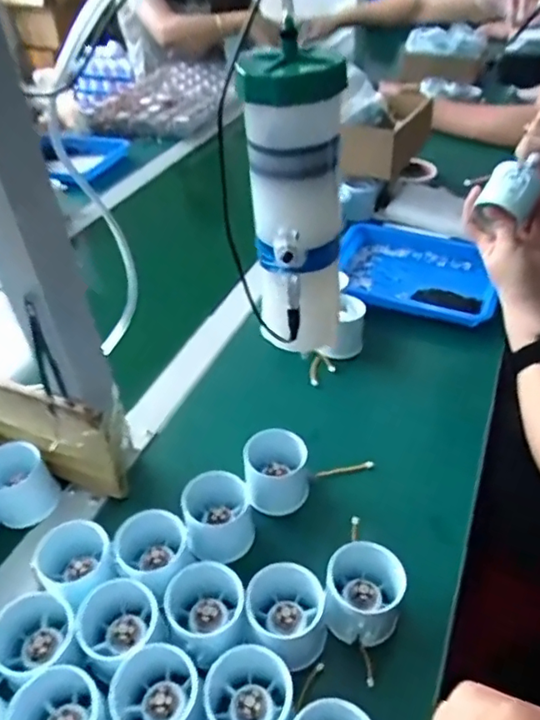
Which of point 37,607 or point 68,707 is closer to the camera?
point 68,707

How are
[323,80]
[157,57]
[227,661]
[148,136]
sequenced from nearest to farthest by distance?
1. [323,80]
2. [227,661]
3. [148,136]
4. [157,57]

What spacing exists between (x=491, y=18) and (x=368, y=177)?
1104mm

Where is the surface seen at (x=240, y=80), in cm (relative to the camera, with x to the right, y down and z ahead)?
(-1.6, -15.1, 30.2)

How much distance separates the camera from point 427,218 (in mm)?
875

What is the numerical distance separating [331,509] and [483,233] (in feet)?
1.126

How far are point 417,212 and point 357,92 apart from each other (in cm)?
26.3

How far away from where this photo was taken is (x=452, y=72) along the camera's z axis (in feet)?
5.485

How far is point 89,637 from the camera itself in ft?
1.306

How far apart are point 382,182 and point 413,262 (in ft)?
0.553

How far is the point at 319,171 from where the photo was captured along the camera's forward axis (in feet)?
1.072

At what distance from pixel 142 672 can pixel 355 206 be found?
2.341ft

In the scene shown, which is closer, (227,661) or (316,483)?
(227,661)

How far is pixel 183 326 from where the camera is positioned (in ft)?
3.993

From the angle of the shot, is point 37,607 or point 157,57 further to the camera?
point 157,57

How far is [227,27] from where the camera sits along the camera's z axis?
1621mm

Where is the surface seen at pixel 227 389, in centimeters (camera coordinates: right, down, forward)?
(-4.5, 3.1, 58.2)

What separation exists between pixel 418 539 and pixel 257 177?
1.208 feet

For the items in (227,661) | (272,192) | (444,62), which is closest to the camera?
(272,192)

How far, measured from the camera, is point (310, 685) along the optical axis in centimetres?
38.2

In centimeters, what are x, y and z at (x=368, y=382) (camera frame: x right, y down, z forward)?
(11.3, 2.5, 64.1)

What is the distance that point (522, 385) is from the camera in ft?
1.832

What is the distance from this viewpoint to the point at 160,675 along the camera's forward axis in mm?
376
